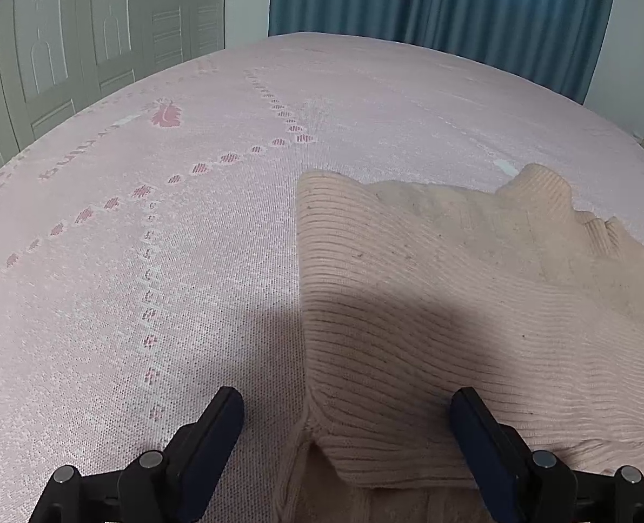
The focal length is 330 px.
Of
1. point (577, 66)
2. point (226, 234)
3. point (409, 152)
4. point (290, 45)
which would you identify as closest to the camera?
point (226, 234)

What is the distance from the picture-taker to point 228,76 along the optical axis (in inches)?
19.26

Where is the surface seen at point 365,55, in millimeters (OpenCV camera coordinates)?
(94, -507, 699)

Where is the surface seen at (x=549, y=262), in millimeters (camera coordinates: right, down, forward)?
(143, -4, 176)

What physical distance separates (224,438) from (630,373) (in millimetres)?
201

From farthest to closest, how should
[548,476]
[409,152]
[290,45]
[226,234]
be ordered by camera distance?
[290,45] > [409,152] > [226,234] > [548,476]

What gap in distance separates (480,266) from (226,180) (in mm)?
175

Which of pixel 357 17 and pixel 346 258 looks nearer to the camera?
pixel 346 258

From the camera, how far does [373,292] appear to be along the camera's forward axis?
12.6 centimetres

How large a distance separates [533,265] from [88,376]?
0.803ft

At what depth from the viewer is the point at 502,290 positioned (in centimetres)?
14.9

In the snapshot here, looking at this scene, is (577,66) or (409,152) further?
(577,66)

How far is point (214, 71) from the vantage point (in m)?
0.538

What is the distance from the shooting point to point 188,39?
154.6cm

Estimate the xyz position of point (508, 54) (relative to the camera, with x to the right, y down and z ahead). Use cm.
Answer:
(98.6, -120.3, 137.9)

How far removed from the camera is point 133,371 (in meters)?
0.120

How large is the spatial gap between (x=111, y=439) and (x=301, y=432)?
77mm

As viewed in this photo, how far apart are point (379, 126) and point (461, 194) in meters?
0.145

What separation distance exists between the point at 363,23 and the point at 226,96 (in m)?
1.667

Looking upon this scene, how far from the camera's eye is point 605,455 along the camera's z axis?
0.281ft

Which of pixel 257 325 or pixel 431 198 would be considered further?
pixel 431 198

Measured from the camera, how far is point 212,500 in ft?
0.285

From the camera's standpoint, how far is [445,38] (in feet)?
4.707
